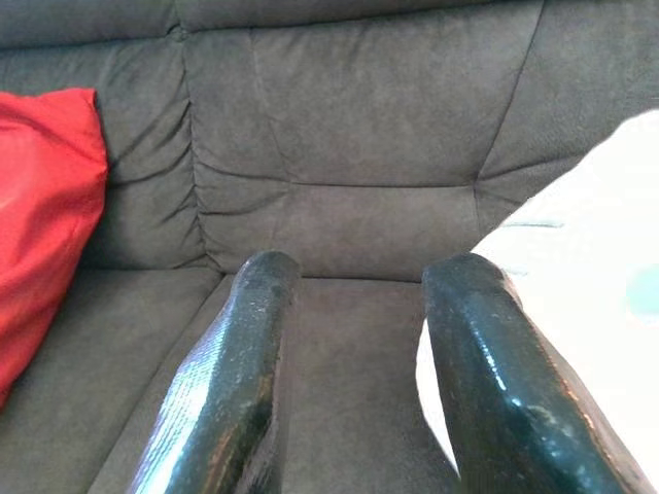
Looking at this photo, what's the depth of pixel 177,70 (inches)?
Approximately 21.5in
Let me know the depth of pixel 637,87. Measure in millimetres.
Approximately 421mm
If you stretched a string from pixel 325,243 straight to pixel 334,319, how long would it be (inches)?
Approximately 4.1in
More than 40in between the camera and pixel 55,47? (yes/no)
No
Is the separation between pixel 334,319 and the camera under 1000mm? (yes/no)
Yes
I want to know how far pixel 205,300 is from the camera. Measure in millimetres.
Approximately 585mm
